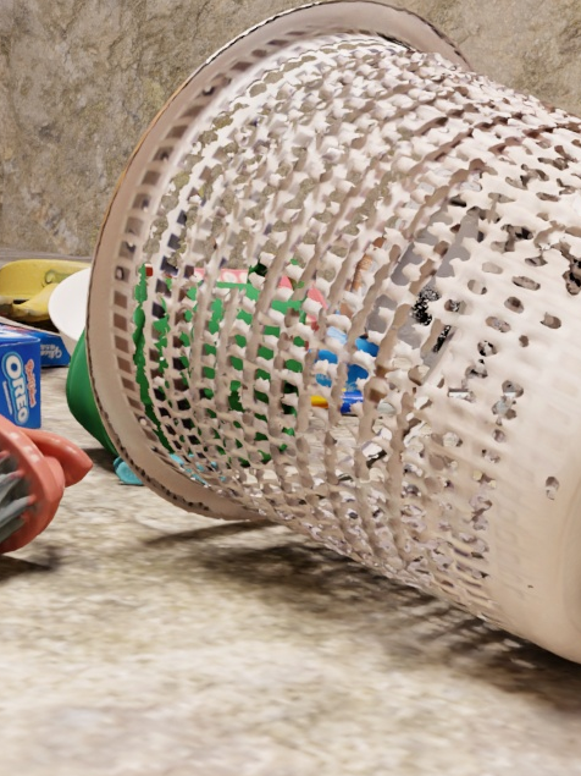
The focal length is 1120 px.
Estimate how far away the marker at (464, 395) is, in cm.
79.7
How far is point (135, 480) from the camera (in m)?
0.554
